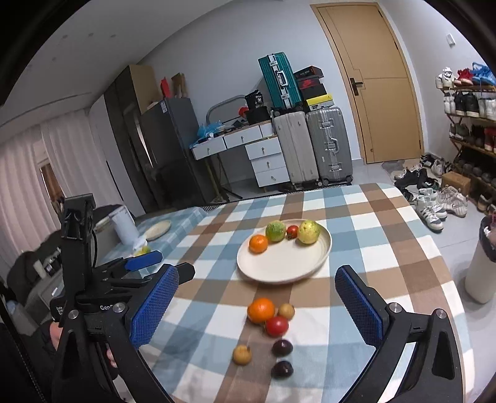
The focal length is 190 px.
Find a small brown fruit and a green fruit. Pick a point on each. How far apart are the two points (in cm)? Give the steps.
Small brown fruit: pixel (241, 354), depth ≈ 19.9 cm
Green fruit: pixel (276, 228), depth ≈ 42.6 cm
Offset across the image ≈ 16.3 cm
Depth offset = 42.6 - 19.9 = 22.7 cm
Distance = √(offset across the image² + depth offset²) = √(16.3² + 22.7²) = 27.9 cm
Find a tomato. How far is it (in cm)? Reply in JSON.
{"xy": [278, 325], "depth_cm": 22.7}
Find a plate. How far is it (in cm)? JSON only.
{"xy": [288, 260], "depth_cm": 37.4}
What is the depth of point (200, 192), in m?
2.24
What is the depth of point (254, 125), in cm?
175.0
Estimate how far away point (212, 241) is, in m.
0.55
